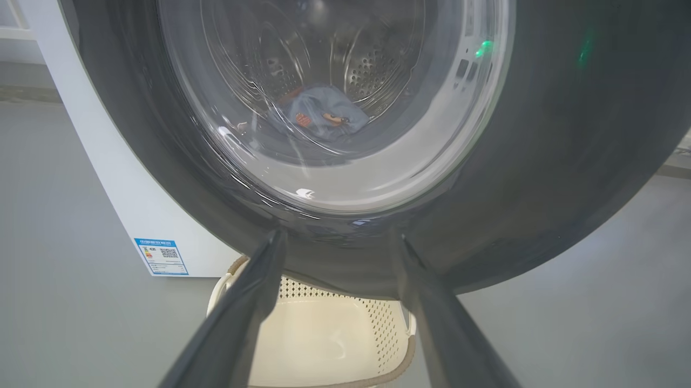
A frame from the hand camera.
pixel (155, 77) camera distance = 287 mm
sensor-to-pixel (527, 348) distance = 518 mm
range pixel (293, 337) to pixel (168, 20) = 490 mm
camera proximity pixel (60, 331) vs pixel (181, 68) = Pixel (181, 68)
